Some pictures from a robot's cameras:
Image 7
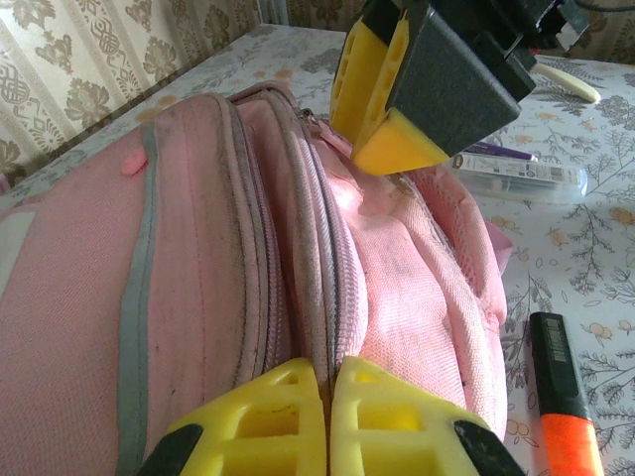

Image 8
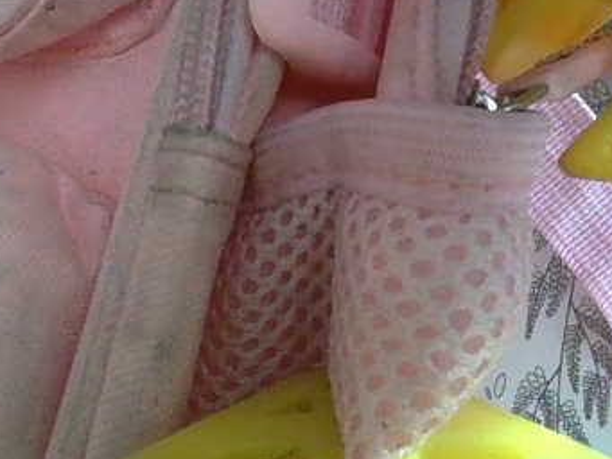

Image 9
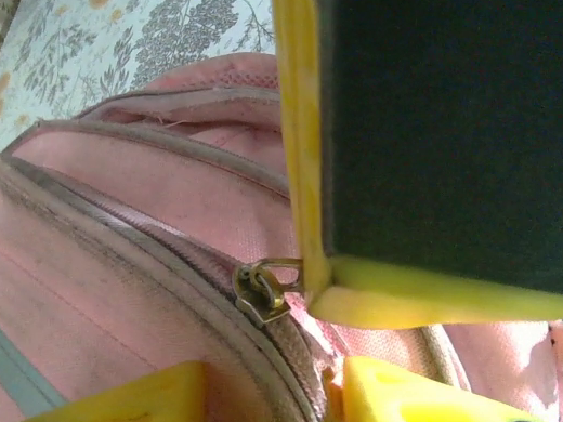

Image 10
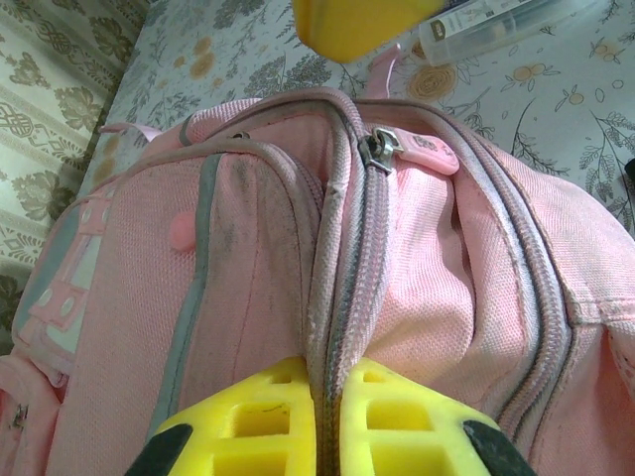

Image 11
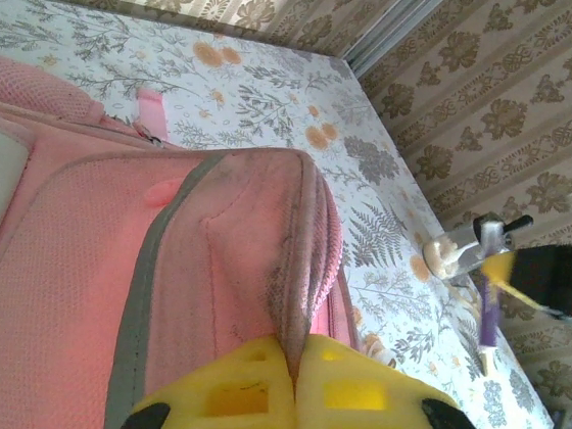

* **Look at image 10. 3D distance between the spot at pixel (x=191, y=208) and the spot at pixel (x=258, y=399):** 83 mm.
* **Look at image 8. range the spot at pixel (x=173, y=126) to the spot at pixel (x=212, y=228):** 13 mm.
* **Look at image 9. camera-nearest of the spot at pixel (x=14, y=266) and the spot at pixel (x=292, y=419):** The spot at pixel (x=292, y=419).
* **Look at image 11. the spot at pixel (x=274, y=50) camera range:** 603 mm.
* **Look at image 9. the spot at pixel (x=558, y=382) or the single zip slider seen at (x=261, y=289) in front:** The single zip slider seen at (x=261, y=289).
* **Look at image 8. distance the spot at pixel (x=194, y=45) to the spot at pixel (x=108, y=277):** 30 mm.
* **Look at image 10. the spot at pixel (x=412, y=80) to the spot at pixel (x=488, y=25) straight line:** 65 mm.
